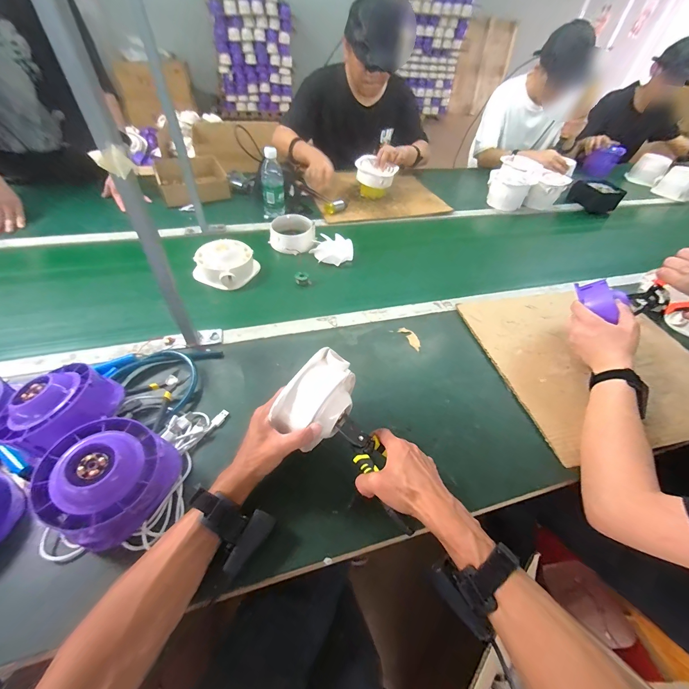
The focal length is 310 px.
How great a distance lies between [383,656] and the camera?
2.788 feet

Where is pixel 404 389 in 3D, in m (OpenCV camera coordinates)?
(0.109, 0.081, 0.561)

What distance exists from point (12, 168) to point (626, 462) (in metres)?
1.77

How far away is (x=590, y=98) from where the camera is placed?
115.1 centimetres

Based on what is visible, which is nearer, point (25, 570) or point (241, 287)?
point (25, 570)

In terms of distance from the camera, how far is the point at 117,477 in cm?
37.6

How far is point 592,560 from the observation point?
29.80 inches

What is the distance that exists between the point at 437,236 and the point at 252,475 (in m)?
0.87

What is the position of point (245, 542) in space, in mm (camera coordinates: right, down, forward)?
(-115, 232, 364)

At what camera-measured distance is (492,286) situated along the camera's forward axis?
2.774ft

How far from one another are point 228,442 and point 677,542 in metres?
0.59

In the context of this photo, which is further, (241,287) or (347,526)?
(241,287)

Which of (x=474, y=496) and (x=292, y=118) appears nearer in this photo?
(x=474, y=496)

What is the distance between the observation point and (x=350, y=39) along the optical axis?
1012mm

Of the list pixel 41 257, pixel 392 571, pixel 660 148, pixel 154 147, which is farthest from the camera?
pixel 154 147

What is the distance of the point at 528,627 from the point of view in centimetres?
26.2

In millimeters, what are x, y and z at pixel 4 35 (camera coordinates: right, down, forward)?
(-902, -819, 826)

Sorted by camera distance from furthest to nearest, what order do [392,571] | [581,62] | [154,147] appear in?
[154,147] > [581,62] > [392,571]

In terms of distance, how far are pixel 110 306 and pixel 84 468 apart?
1.480ft

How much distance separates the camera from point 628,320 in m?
0.55

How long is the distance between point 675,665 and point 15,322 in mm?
1455

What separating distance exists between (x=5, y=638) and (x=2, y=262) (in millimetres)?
833

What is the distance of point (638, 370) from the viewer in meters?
0.63
